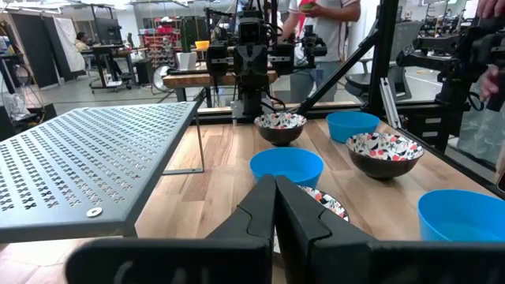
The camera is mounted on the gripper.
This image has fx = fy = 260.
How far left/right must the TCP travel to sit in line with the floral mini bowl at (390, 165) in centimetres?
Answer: Roughly 20.0 centimetres to the right.
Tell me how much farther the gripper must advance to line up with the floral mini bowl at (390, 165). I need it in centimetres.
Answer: Estimated 26.4 centimetres.
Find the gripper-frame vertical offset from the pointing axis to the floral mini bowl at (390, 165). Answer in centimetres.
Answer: Shift 11.0 centimetres down.
